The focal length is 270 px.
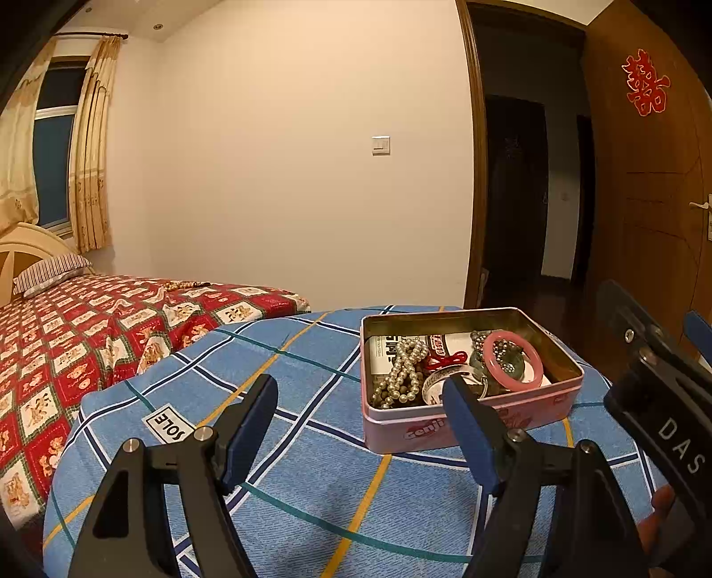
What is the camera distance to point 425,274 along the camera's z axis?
133.1cm

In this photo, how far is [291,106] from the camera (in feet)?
3.751

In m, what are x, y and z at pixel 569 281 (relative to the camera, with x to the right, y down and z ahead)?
(2.415, -0.296, 2.455)

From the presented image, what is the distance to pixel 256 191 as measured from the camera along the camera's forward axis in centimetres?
137.2

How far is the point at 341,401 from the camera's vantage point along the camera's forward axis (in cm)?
24.7

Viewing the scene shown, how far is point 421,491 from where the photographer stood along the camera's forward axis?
154 millimetres

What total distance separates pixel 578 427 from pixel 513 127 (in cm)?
305.5

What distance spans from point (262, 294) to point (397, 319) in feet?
1.236

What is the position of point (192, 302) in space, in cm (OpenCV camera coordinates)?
(-33.0, -0.9, 47.4)

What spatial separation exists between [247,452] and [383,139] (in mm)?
1357

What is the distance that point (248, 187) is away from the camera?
4.501 feet

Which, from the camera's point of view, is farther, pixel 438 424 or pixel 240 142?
pixel 240 142

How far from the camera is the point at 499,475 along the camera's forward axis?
2.28 inches

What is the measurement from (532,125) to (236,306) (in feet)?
10.381

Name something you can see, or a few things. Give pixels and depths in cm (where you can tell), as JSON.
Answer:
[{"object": "pearl necklace", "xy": [403, 371]}, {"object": "pink tin", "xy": [426, 433], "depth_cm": 18.2}]

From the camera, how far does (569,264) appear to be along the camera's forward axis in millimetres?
2406

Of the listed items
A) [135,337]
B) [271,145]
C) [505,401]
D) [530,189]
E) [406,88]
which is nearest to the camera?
[505,401]
